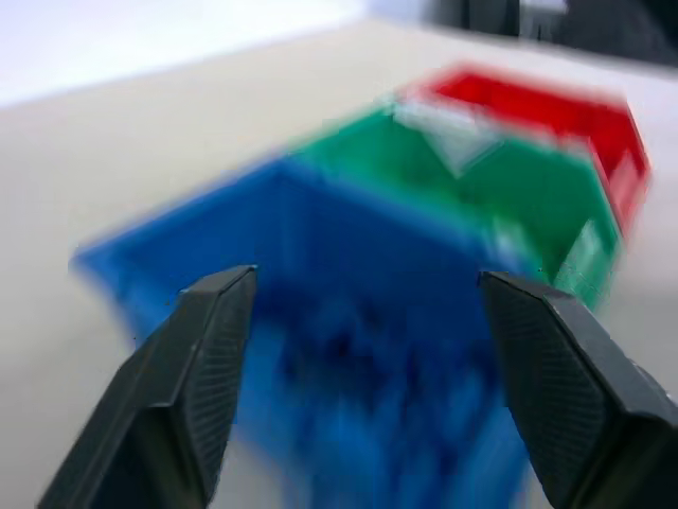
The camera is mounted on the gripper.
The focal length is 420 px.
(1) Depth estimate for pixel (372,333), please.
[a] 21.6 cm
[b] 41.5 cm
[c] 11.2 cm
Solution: a
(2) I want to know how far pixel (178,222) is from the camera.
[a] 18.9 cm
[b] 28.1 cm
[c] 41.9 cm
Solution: a
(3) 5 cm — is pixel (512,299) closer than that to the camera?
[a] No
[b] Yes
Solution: a
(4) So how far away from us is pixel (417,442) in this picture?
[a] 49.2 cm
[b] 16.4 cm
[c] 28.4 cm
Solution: b
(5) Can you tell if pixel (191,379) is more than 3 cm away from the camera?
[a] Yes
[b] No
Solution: a
